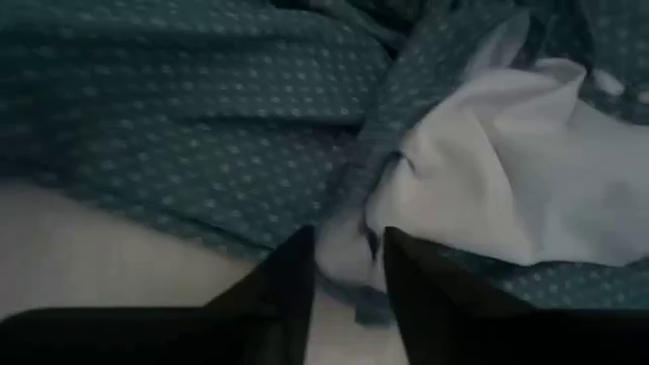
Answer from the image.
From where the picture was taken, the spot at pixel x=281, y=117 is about 15.1 cm away.
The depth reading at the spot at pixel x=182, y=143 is 14.9 cm.
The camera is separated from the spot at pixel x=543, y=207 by 15.6 cm.
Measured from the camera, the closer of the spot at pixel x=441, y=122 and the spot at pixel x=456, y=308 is the spot at pixel x=456, y=308.
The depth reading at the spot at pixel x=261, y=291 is 6.3 cm.
